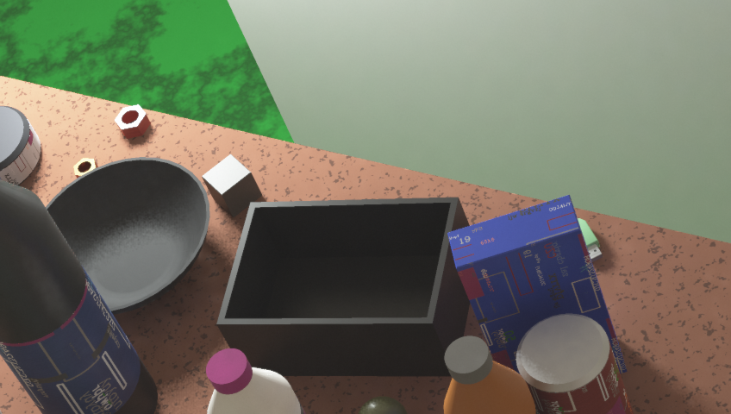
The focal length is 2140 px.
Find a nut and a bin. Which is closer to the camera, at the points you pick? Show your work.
Nut: at (130, 116), depth ≈ 191.6 cm
Bin: at (346, 282), depth ≈ 172.9 cm
Compare the depths: 172.9 < 191.6
Closer: bin
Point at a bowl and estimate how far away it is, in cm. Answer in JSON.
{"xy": [134, 227], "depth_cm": 183.2}
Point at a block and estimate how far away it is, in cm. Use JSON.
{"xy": [232, 185], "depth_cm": 179.1}
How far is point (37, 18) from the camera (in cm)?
340.7
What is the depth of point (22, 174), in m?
1.901
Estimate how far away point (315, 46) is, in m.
2.315
